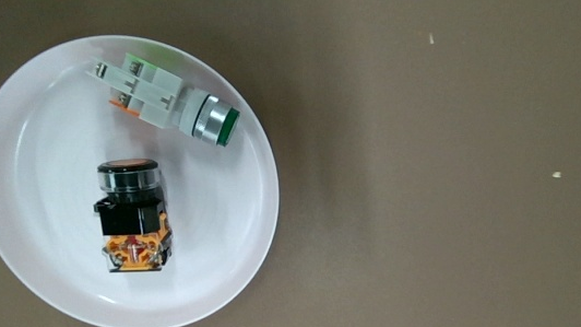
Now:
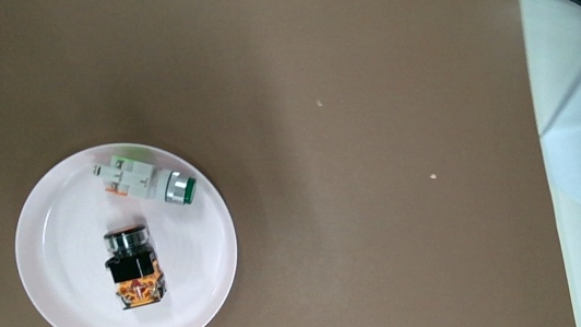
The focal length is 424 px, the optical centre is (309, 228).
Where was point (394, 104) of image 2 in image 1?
[532, 61]
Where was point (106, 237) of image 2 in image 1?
[101, 170]
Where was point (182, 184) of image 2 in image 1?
[220, 116]
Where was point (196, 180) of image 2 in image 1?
[239, 115]
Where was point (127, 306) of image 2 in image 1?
[115, 268]
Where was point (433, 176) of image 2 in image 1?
[556, 174]
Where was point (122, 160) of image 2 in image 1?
[141, 63]
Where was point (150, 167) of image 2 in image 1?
[178, 82]
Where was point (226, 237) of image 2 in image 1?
[264, 201]
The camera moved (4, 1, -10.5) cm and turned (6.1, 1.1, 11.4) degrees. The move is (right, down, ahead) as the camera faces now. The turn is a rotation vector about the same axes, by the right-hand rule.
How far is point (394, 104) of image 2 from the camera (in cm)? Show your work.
Match in image 1: (532, 61)
Lens distortion: small
Without the rotation = (532, 61) rotated by (-6.1, -1.1, -11.4) degrees = (482, 75)
Disparity in x = 482 − 394 = 88 px
Pixels from centre = 482 − 309 = 173 px
Depth = (focal length × move right − pixels from centre × move ahead) / disparity = (424 × 4 − 173 × (-10.5)) / 88 = (1696 − (-1816.5)) / 88 = 3512.5 / 88 = 39.9 cm
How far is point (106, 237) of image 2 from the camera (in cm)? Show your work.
Match in image 1: (101, 170)
Lens distortion: small
Without the rotation = (101, 170) rotated by (-6.1, -1.1, -11.4) degrees = (89, 258)
Disparity in y = 258 − 237 = 21 px
Pixels from centre = 258 − 228 = 30 px
Depth = (focal length × move down − pixels from centre × move ahead) / disparity = (424 × 1 − 30 × (-10.5)) / 21 = (424 − (-315)) / 21 = 739 / 21 = 35.2 cm
